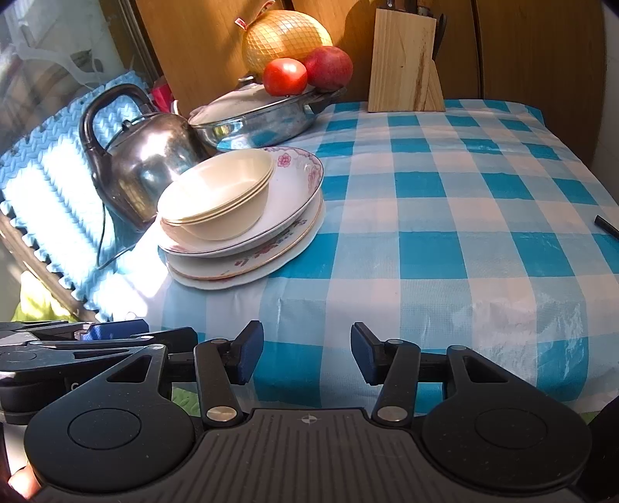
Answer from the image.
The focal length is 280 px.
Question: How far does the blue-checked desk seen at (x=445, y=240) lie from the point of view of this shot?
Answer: Around 239 mm.

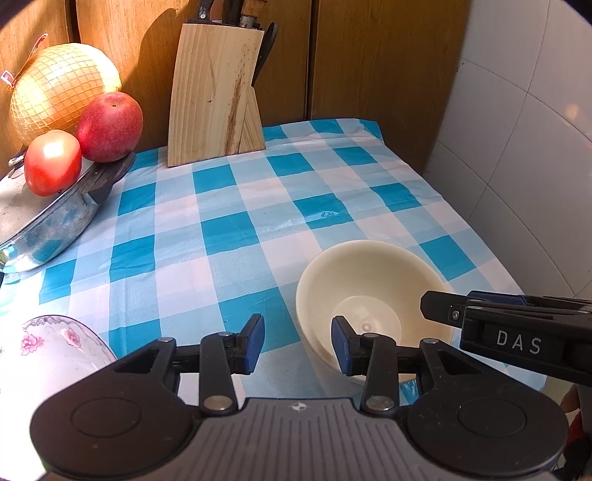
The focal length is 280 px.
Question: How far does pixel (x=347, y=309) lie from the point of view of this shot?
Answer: Around 220 mm.

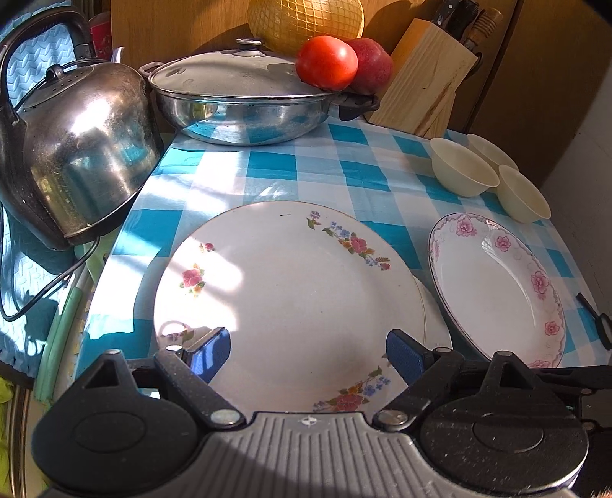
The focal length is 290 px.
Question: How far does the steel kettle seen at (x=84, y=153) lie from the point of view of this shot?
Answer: Around 211 mm.

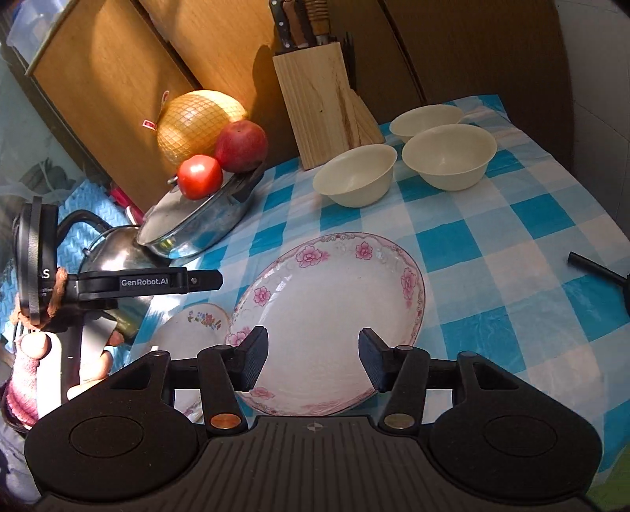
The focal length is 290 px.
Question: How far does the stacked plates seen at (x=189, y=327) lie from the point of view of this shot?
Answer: Around 338 mm.

